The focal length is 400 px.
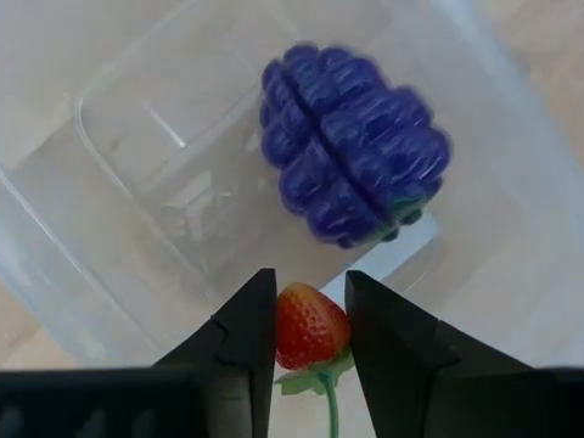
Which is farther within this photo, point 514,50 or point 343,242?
point 514,50

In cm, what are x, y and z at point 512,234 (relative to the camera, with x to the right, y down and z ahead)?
(8.6, 0.6, 15.6)

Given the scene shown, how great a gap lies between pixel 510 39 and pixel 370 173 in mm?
98

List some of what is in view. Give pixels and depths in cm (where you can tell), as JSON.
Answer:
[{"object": "bumpy blue-purple toy berry", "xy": [353, 146], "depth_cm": 9.9}, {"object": "small red toy strawberry", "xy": [310, 329], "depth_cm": 9.6}, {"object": "small clear plastic box", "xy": [35, 231]}]

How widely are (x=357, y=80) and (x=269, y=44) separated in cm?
5.2

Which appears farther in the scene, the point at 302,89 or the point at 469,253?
the point at 469,253

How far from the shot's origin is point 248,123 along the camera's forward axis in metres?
0.140

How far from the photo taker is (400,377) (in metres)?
0.071

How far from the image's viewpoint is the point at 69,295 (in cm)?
13.9

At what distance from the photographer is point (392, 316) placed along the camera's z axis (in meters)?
0.077

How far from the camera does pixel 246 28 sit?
0.137 m

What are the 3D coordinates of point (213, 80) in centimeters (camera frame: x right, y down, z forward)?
(-2.8, -4.8, 13.8)

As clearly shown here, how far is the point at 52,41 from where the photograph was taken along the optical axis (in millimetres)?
131

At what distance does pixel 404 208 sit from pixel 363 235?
0.013m

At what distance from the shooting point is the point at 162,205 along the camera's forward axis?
0.459ft

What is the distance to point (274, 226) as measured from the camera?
0.476ft

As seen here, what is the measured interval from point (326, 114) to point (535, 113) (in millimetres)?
99
